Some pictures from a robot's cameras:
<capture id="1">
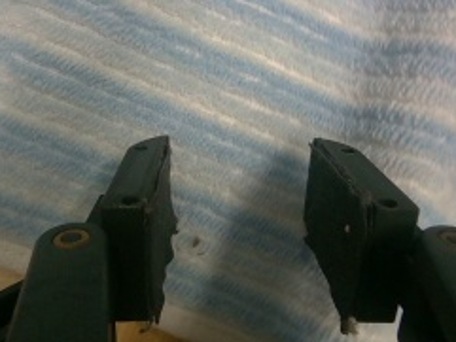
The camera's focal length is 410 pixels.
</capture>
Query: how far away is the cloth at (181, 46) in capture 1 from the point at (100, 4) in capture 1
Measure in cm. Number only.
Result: 2.6
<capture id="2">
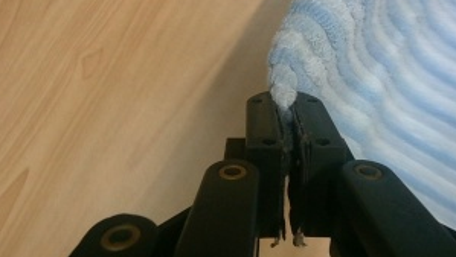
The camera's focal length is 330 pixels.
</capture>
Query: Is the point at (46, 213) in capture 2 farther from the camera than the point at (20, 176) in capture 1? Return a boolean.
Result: true
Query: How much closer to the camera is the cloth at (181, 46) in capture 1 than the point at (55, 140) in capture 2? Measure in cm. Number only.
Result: 9.0
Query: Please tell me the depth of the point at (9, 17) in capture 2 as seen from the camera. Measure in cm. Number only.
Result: 22.8
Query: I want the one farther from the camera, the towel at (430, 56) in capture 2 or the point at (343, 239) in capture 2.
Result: towel at (430, 56) in capture 2
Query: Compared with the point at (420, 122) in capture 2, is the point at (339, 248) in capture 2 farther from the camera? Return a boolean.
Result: false
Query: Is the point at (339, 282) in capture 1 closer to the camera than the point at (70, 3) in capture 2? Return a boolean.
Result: true
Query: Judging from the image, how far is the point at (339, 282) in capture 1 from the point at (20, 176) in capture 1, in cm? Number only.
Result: 9.0
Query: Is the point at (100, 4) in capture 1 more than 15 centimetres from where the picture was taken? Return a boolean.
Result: false
